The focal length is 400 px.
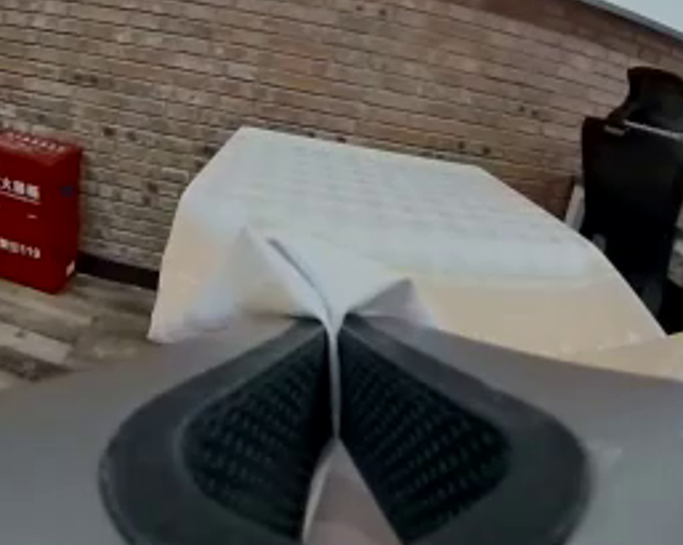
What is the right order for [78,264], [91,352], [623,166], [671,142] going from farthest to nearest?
1. [78,264]
2. [91,352]
3. [623,166]
4. [671,142]

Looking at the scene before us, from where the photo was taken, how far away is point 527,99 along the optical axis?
4.505 ft

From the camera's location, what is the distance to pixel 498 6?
118.3cm

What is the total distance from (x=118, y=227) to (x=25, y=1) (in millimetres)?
951

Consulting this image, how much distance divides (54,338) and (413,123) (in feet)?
4.782

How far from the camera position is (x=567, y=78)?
134.6 centimetres

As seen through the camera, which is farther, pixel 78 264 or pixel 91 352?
pixel 78 264

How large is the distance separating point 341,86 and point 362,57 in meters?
0.129

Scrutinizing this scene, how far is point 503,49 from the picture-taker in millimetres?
1266

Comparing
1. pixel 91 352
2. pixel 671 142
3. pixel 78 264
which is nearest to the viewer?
pixel 671 142

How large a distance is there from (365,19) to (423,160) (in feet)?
1.752

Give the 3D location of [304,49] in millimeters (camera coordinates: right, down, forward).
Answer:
(-128, -743, 1206)

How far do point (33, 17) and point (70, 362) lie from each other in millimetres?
1226

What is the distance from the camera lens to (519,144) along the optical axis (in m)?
1.461

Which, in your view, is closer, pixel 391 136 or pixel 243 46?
pixel 243 46

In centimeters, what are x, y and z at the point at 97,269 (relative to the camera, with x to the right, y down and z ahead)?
(-99.2, 4.4, 155.2)

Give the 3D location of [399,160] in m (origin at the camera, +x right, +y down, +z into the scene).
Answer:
(0.177, -0.324, 1.168)

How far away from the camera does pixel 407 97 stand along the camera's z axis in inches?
52.14

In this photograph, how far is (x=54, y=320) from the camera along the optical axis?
4.282 feet

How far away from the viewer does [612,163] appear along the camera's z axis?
3.831 feet

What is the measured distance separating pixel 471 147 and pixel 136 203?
1.301 metres

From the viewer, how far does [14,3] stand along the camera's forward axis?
1003 millimetres
